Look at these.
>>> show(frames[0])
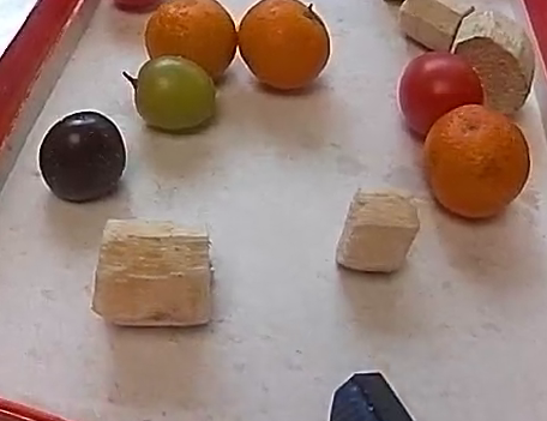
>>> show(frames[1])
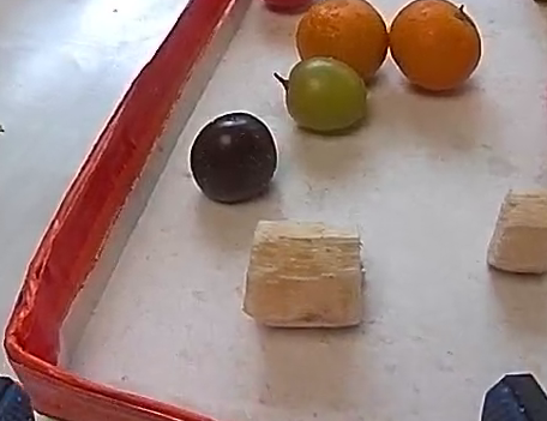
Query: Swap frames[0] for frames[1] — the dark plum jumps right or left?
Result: right
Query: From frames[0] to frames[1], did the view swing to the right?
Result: no
